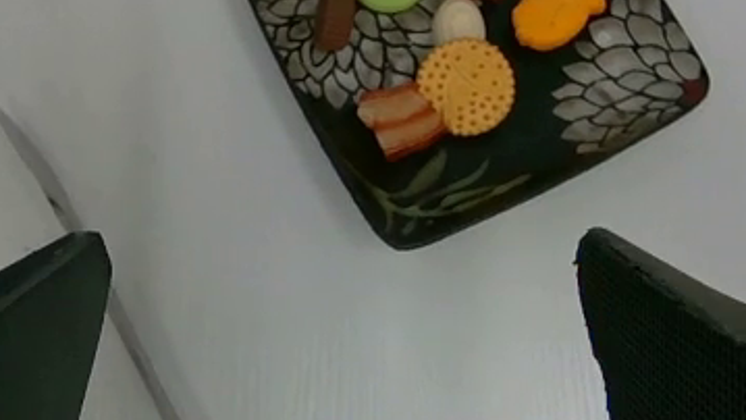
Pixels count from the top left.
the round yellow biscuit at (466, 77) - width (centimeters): 4
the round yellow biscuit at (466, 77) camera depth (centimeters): 40
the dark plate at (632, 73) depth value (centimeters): 41
